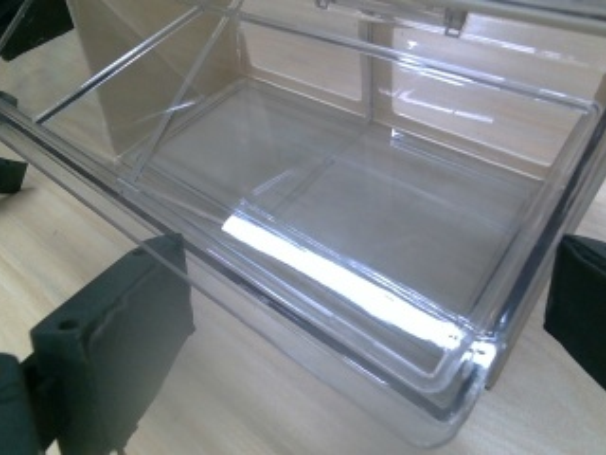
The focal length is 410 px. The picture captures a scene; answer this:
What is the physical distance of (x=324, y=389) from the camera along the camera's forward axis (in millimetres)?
174

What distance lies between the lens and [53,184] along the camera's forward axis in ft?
0.967

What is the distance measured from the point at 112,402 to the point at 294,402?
0.116 m

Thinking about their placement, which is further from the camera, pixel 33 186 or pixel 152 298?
pixel 33 186

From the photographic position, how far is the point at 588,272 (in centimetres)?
7.6

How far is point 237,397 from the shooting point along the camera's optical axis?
178 mm

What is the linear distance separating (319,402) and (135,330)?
0.117 metres

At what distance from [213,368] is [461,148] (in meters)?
0.181

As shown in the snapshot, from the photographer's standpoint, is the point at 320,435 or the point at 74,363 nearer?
the point at 74,363

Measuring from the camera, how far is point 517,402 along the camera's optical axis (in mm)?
157

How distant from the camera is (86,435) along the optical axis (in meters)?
0.066

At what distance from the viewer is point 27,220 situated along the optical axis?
274mm

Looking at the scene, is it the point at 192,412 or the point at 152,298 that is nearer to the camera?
the point at 152,298

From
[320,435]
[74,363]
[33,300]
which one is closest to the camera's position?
[74,363]

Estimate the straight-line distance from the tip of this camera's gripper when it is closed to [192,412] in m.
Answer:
0.116

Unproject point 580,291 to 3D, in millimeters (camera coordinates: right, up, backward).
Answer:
(56, -13, -78)

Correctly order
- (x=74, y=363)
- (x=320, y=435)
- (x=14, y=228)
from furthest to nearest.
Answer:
(x=14, y=228) → (x=320, y=435) → (x=74, y=363)

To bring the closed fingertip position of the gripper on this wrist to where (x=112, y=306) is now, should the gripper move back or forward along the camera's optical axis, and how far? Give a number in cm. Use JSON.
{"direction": "back", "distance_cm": 4.3}

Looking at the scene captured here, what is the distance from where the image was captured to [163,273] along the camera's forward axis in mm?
82

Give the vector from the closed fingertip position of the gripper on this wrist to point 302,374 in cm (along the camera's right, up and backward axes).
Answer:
(-1.7, -5.8, -6.8)

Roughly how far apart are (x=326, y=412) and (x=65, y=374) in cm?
12.6

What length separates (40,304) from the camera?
0.751 feet

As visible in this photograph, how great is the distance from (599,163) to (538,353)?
0.377 ft

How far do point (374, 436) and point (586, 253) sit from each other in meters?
0.114

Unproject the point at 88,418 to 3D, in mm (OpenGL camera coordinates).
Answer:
(-33, -29, -65)

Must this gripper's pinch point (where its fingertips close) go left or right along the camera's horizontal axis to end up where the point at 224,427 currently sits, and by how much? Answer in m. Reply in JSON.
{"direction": "left", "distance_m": 0.049}

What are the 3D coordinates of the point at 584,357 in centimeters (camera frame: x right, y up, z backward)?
(5.7, -2.6, -7.9)
